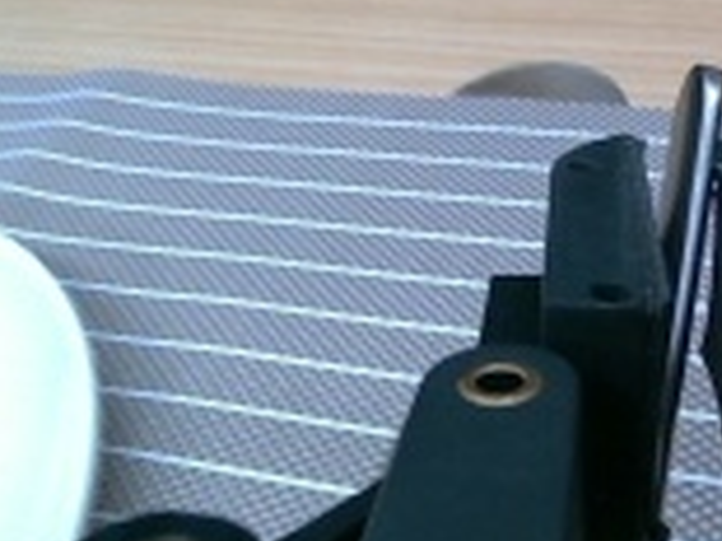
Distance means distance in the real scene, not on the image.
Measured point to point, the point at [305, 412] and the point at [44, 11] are 20.9 centimeters apart.
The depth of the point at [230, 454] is 20.1 centimeters.
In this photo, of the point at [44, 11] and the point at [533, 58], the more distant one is the point at [44, 11].
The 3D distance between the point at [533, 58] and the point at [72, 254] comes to 12.4 centimeters.
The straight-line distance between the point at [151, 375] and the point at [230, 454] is 3.0 centimeters.
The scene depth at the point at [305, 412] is 20.3 centimeters.
